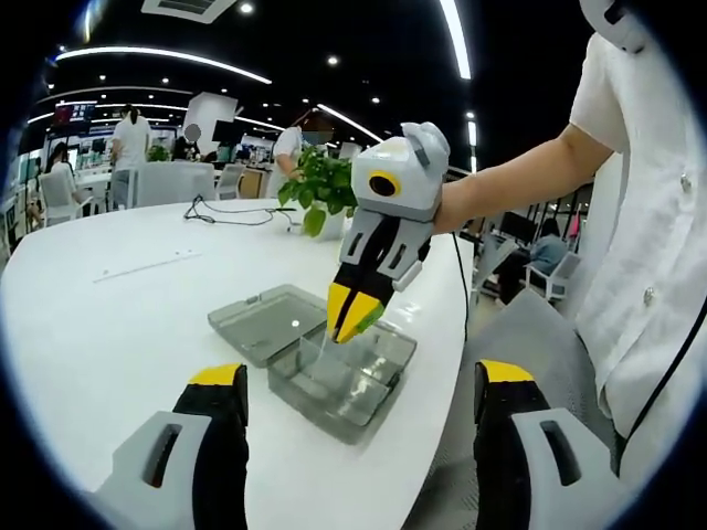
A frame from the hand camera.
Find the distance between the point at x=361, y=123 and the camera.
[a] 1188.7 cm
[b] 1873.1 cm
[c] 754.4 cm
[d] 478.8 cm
d
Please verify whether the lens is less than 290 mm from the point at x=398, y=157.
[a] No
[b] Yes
b
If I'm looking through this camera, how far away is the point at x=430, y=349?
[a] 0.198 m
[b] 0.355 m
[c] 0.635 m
b
